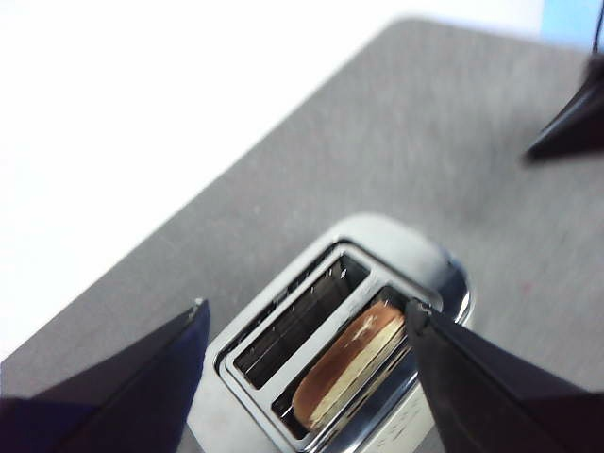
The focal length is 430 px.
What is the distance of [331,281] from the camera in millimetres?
415

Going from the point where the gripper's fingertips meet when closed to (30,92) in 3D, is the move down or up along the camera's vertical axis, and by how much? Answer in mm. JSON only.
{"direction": "up", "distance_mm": 193}

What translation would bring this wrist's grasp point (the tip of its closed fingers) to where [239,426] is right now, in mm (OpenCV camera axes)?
(-53, 125, 196)

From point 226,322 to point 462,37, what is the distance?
71.1 centimetres

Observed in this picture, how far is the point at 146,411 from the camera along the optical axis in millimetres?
89

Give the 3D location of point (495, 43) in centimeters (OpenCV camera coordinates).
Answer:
(35.4, -34.8, 81.8)

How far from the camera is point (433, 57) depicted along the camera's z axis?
2.783 feet

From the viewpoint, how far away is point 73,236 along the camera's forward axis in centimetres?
65.9

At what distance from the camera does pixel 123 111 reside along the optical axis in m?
0.627

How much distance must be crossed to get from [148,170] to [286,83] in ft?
1.031

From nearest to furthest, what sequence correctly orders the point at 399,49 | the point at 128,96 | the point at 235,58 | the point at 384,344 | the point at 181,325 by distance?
the point at 181,325 < the point at 384,344 < the point at 128,96 < the point at 235,58 < the point at 399,49

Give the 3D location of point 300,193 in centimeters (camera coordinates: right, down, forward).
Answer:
(-1.4, -5.6, 72.0)

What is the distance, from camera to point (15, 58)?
0.506 metres

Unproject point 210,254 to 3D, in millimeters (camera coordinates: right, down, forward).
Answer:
(-158, 44, 689)

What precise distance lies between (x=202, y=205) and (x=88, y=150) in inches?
8.11

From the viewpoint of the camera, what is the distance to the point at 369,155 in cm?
73.6

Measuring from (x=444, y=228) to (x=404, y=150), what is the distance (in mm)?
174

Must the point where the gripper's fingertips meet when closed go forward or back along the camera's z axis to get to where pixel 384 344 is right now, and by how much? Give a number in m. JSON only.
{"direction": "forward", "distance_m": 0.199}

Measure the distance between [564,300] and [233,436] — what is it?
406 millimetres

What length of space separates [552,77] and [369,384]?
658 millimetres

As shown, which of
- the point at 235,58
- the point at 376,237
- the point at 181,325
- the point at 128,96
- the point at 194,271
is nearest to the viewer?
the point at 181,325

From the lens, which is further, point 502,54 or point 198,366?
point 502,54

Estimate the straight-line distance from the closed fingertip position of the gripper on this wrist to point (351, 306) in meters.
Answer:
0.241

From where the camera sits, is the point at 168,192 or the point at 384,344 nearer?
the point at 384,344

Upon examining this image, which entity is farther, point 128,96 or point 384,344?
point 128,96

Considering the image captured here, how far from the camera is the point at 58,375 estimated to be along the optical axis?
0.625 meters

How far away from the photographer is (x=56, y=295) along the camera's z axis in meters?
0.684
